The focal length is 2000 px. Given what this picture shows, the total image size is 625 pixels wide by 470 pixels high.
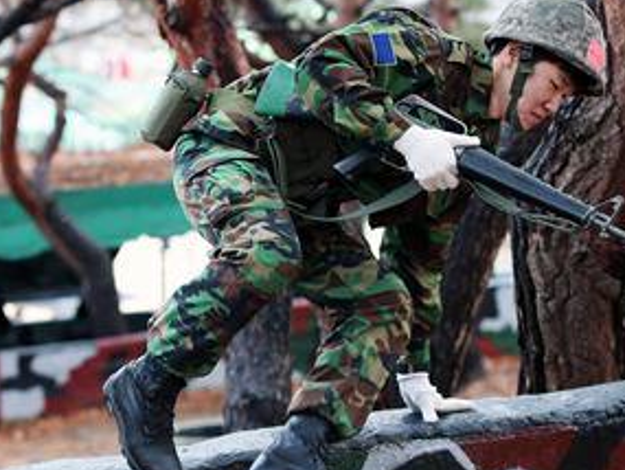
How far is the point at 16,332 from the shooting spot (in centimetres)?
1918

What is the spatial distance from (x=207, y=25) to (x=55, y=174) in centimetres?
1325

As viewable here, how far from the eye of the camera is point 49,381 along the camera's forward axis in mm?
17510

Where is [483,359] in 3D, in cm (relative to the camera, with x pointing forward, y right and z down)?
(1811, 155, 112)

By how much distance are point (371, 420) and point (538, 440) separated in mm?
473

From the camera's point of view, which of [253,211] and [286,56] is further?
[286,56]

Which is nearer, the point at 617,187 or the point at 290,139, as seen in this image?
the point at 290,139

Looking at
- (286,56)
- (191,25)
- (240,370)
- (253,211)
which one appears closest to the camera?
(253,211)

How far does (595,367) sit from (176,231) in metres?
12.8

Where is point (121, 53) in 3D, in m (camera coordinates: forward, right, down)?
(29.42, -2.80, -2.65)

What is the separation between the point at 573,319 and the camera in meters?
6.91

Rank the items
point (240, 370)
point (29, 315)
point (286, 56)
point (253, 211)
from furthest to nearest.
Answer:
point (29, 315) → point (286, 56) → point (240, 370) → point (253, 211)

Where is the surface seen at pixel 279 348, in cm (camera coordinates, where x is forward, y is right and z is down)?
(961, -16, 54)

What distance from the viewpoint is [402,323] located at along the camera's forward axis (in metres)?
5.16

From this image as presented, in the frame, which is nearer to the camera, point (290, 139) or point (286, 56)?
point (290, 139)

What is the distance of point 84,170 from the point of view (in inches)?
828

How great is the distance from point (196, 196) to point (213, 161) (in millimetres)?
99

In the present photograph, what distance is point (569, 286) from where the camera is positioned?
6.86 metres

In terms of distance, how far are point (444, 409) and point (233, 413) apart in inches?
170

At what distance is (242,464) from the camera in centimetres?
517

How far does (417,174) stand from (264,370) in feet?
16.5

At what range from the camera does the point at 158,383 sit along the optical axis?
4851 millimetres

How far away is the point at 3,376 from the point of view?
1741cm
